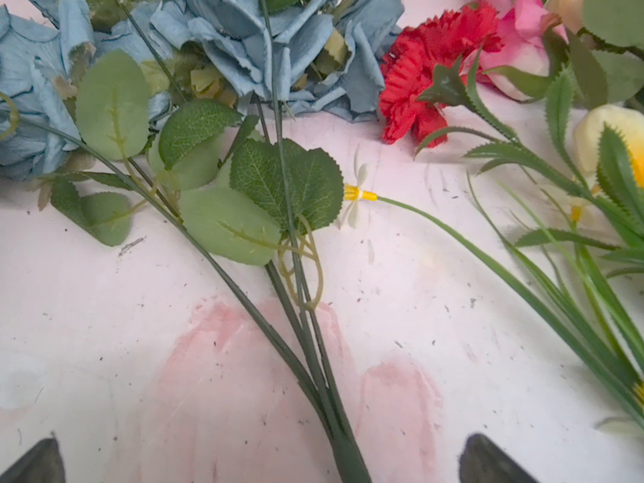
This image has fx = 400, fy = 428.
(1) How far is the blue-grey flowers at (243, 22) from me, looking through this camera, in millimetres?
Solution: around 192 millimetres
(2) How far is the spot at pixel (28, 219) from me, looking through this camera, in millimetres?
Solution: around 180 millimetres
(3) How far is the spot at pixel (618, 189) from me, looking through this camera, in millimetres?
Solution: around 188 millimetres
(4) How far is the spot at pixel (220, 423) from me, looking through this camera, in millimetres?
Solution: around 146 millimetres
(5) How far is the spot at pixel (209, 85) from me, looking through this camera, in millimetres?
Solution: around 202 millimetres
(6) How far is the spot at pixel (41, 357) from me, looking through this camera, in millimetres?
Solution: around 147 millimetres
